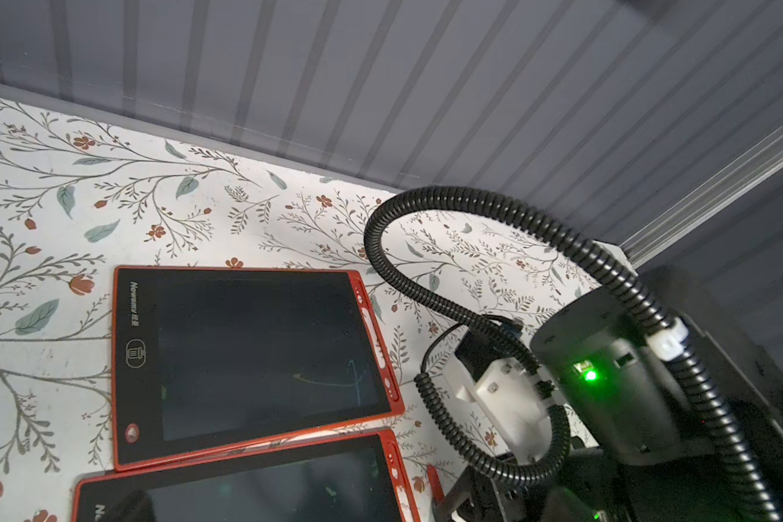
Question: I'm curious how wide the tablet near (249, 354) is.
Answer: Around 14.1 centimeters across.

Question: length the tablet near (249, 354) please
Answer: Somewhere around 22.3 centimeters.

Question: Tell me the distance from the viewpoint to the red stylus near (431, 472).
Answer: The red stylus near (431, 472) sits about 32.9 centimeters away.

